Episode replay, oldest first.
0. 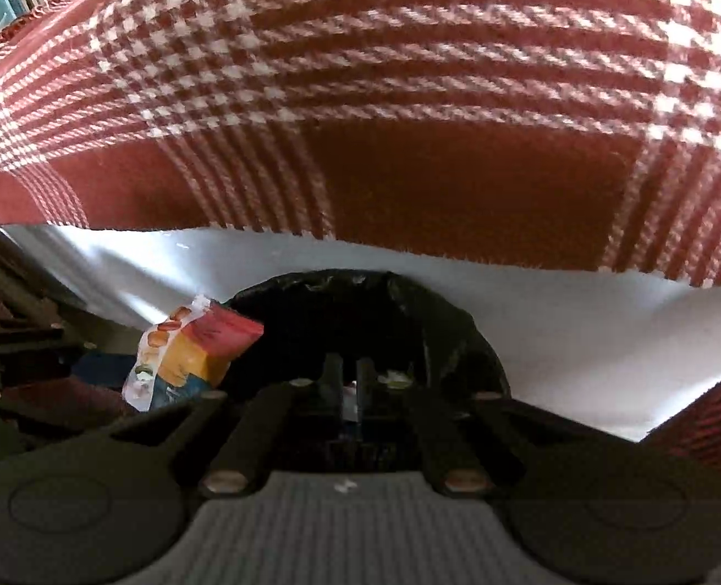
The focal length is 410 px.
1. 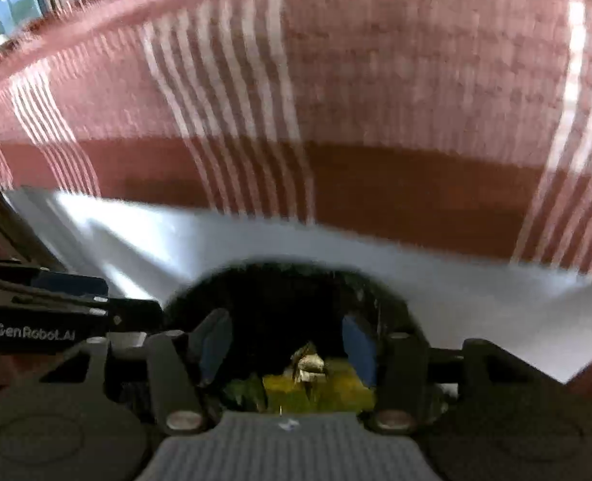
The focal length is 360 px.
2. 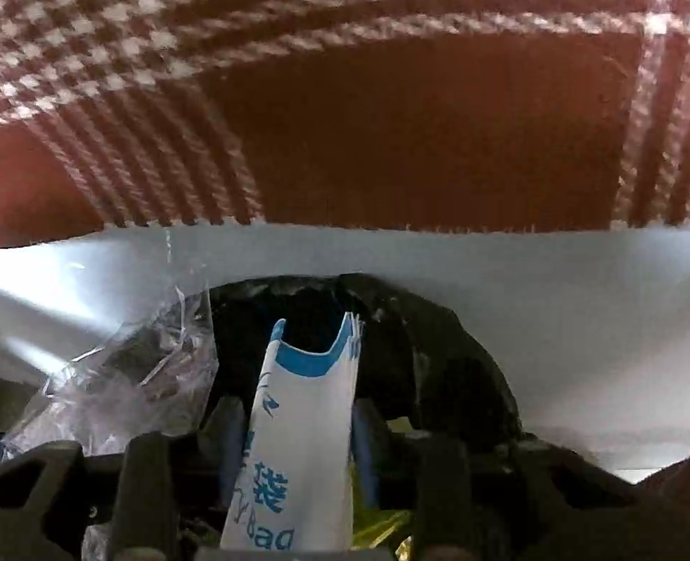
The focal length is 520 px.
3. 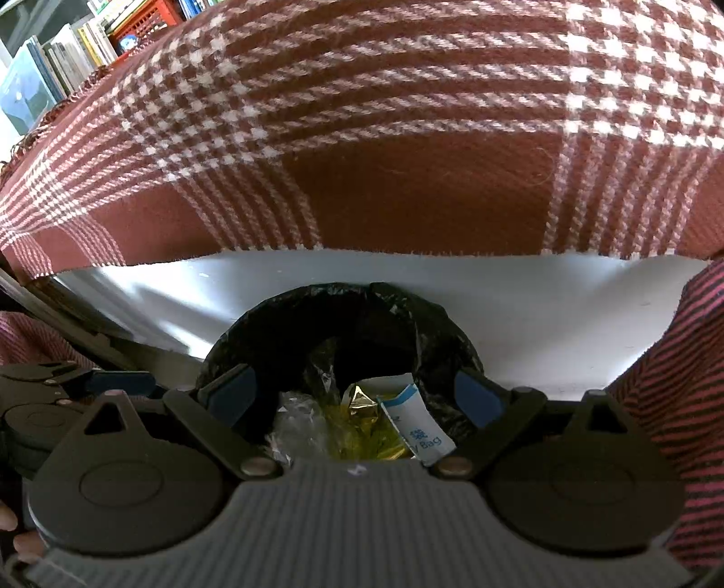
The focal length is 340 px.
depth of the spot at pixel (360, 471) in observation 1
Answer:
Approximately 45 millimetres.
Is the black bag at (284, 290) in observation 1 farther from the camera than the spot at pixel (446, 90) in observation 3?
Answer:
Yes.
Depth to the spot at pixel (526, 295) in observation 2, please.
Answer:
Approximately 264 millimetres.
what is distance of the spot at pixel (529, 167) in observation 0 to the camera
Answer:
Approximately 115 millimetres.
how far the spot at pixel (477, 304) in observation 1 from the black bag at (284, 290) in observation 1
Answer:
Approximately 179 millimetres.
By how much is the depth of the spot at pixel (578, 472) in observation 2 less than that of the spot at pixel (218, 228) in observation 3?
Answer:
121 millimetres.
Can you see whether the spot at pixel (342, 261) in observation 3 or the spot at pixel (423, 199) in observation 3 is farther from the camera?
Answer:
The spot at pixel (342, 261) in observation 3.
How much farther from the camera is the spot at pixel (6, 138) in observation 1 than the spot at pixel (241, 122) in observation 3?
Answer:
163 millimetres.
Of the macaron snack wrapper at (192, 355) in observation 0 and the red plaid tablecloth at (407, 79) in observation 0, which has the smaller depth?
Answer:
The red plaid tablecloth.
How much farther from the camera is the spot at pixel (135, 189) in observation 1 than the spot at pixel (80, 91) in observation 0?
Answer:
126 millimetres.
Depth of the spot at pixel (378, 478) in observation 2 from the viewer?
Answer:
Approximately 89 millimetres.
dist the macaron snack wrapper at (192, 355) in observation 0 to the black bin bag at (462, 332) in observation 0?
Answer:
Approximately 173 millimetres.
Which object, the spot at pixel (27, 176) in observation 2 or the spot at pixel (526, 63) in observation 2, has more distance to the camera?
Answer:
The spot at pixel (27, 176) in observation 2.
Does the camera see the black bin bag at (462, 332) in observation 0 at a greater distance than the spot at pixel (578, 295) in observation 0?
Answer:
Yes.
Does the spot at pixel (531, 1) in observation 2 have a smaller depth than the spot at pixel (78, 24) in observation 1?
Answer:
Yes.
